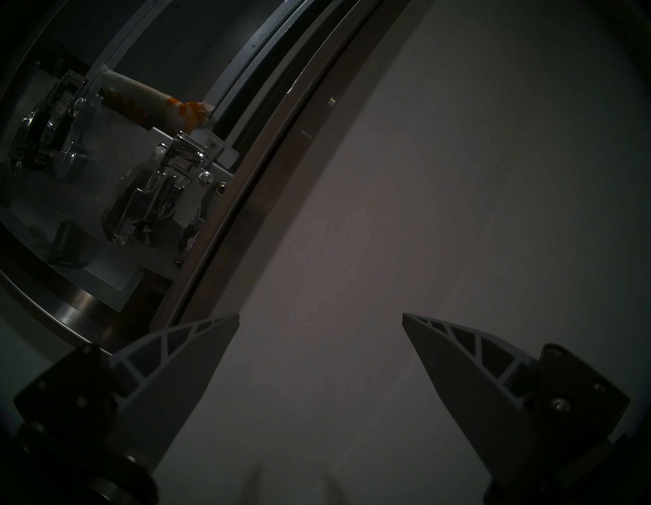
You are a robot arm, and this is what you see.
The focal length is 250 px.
<question>distance from camera to pixel [475, 65]?</question>
<answer>280 mm.</answer>
<question>When you look at this picture and think about how far things are from the camera, which would you say is nearer, pixel [276, 342] or pixel [485, 404]?</question>
<answer>Pixel [485, 404].</answer>
<question>distance camera pixel [212, 28]</question>
<answer>242 mm.</answer>
<question>Say whether pixel [404, 293] is located less than 500 mm from the camera that shot this. Yes or no?</question>
<answer>Yes.</answer>
<question>Give me the range from the camera to pixel [226, 170].</question>
<answer>198 mm.</answer>
<question>Straight-line distance, pixel [404, 293] to pixel [226, 170]?</question>
<answer>237 mm.</answer>
<question>From where this photo was taken, how far away is pixel [444, 456]?</question>
<answer>278 mm.</answer>
